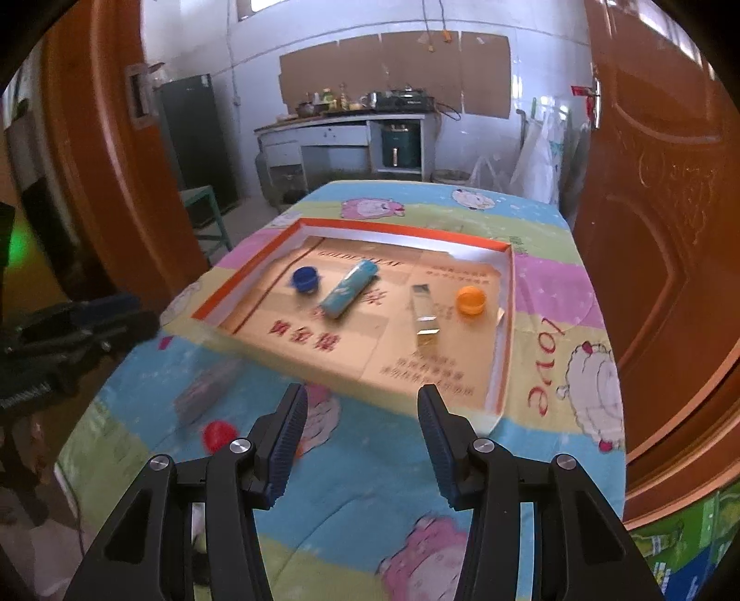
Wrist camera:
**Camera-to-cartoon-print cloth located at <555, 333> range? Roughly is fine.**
About 0.24 metres.

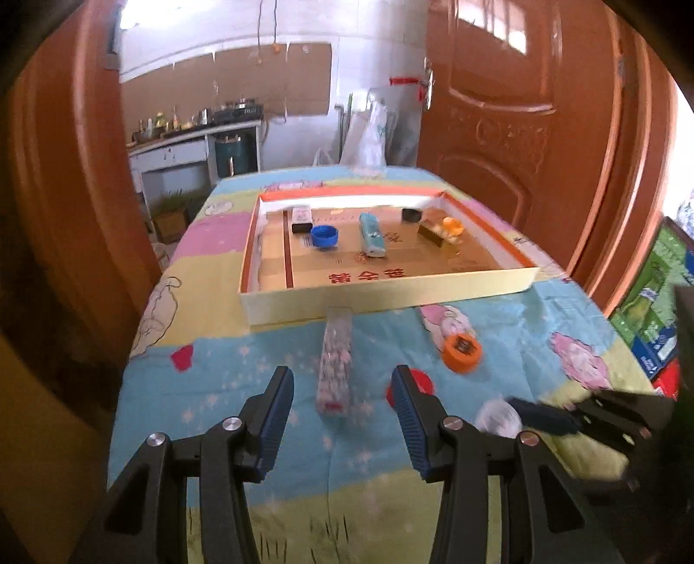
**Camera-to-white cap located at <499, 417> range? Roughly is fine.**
About 0.14 metres.

